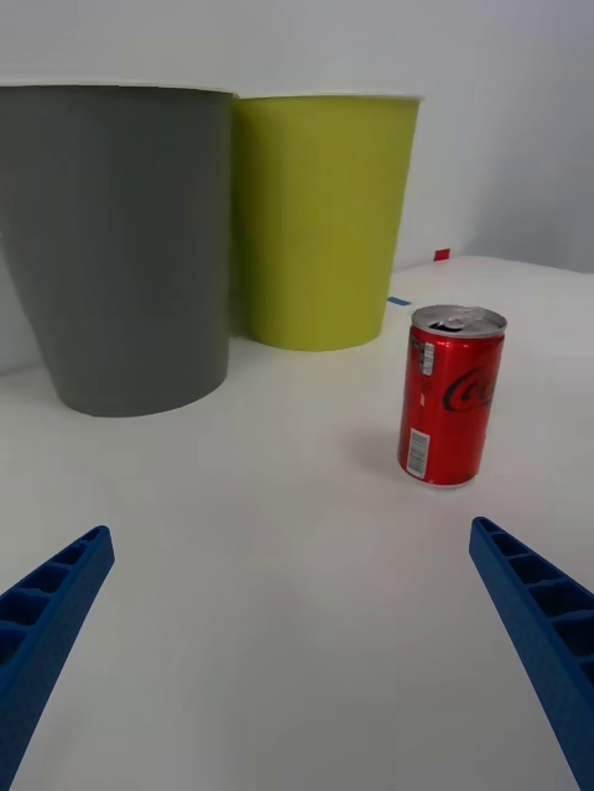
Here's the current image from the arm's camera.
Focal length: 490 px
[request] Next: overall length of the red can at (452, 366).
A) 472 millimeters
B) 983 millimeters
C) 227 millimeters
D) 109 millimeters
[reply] D
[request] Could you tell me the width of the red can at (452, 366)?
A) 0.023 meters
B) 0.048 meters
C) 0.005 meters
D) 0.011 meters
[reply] B
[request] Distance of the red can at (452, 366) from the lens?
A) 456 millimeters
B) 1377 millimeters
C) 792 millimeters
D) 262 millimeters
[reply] D
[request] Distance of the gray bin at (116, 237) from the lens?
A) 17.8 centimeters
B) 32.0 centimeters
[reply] B
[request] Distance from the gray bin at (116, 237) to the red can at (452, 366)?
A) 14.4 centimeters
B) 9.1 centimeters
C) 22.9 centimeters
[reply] C
